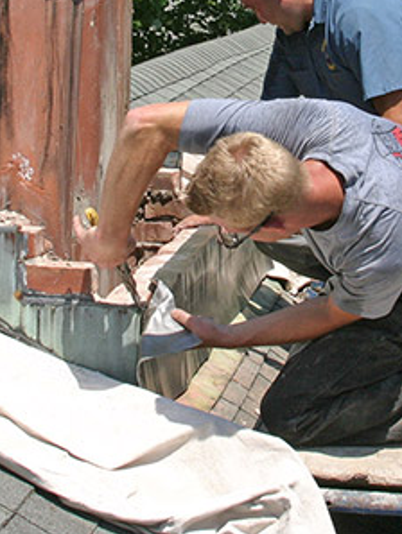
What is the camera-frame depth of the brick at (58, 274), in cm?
370.5
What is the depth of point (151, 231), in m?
4.91
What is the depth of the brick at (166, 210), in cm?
496.9
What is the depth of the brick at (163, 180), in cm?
496.1
